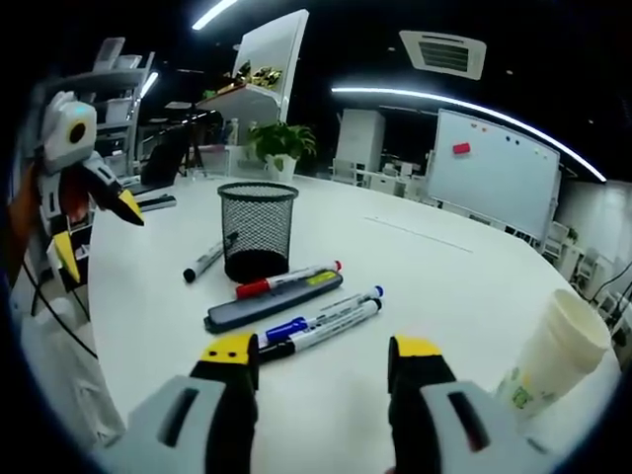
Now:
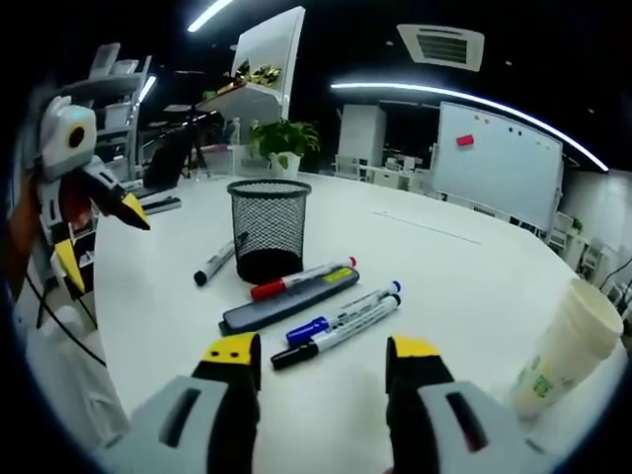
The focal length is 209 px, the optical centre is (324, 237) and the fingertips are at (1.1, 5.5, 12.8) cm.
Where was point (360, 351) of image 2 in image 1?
[339, 351]
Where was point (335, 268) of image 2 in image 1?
[319, 271]
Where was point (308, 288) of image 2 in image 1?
[291, 289]
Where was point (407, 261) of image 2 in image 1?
[396, 265]
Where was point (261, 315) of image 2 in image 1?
[244, 313]
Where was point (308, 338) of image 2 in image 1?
[286, 336]
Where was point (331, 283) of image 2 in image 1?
[313, 286]
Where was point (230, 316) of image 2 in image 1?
[215, 312]
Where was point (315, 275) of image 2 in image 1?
[298, 277]
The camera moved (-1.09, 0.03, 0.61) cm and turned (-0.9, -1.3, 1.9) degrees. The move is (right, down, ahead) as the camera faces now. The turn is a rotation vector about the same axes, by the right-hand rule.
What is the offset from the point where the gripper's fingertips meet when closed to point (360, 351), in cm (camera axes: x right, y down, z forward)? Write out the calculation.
In image 1: (339, 351)
Lens distortion: too large to triangulate
Depth by eye ≈ 14.3 cm
Right of the camera ≈ 2.8 cm
Down from the camera ≈ 8.9 cm
Offset = (right, down, depth) - fingertips = (2.8, 8.9, 14.3) - (1.1, 5.5, 12.8) = (1.7, 3.4, 1.5) cm
If I closed now, would that point be between the fingertips? no
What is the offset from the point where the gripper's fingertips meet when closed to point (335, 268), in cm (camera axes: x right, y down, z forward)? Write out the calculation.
In image 1: (319, 271)
Lens distortion: small
Without the rotation = (319, 271) rotated by (0.9, 1.3, -1.9) degrees = (325, 268)
Disparity in x = 325 - 335 = -10 px
Pixels from centre = 325 - 324 = 1 px
Depth = (focal length · move right - pixels from centre · move ahead) / disparity = (209 · (-1.09) - 1 · 0.61) / (-10) = (-227.81 - 0.61) / (-10) = -228.42 / (-10) = 22.8 cm
Right of the camera = (x - centre x) · depth / focal length = (335 - 324) · 22.8 / 209 = 1.2 cm
Down from the camera = (y - centre y) · depth / focal length = (268 - 237) · 22.8 / 209 = 3.4 cm
Offset = (right, down, depth) - fingertips = (1.2, 3.4, 22.8) - (1.1, 5.5, 12.8) = (0.1, -2.1, 10.0) cm
If I closed now, would that point be between the fingertips? no
